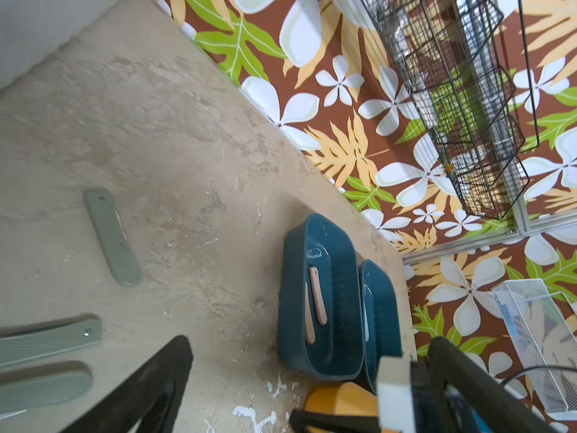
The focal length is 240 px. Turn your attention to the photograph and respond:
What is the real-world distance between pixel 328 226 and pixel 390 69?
1.031 feet

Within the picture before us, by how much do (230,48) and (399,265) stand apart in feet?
2.619

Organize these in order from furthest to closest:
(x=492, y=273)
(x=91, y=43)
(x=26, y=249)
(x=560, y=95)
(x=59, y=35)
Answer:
(x=492, y=273) → (x=560, y=95) → (x=91, y=43) → (x=59, y=35) → (x=26, y=249)

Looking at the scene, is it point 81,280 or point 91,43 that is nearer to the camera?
point 81,280

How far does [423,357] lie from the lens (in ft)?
2.529

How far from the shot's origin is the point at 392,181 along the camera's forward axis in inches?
26.54

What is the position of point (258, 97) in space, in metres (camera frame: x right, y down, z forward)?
(-0.065, -0.250, 0.550)

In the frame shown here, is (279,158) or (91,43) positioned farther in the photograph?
(279,158)

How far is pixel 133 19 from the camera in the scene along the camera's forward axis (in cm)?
37.3

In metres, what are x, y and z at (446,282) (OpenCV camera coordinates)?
(0.575, 0.224, 0.830)

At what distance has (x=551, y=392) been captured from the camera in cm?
50.7

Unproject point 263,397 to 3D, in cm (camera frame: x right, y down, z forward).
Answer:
(-3.2, 22.7, 33.1)

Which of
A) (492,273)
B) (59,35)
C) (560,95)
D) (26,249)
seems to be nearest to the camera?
(26,249)

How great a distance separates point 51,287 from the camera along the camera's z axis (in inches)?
8.97

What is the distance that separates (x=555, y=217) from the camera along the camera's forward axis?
26.13 inches

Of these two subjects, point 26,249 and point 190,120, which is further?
point 190,120

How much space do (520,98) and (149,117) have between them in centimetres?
66.3

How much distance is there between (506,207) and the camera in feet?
2.099

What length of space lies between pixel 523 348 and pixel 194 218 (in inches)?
32.96

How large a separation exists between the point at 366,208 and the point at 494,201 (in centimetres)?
35.4

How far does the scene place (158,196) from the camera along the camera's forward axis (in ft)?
1.042

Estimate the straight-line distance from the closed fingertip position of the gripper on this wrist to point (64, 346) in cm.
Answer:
23.0

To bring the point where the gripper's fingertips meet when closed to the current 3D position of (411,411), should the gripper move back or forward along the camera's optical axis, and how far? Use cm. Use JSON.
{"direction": "forward", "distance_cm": 4.2}

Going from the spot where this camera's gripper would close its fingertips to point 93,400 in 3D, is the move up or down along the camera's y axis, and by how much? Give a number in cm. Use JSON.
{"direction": "down", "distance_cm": 9.7}

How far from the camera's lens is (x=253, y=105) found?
1.708ft

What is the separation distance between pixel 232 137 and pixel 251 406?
0.384 metres

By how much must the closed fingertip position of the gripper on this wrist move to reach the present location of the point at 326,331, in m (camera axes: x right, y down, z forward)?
(0.064, 0.154, 0.361)
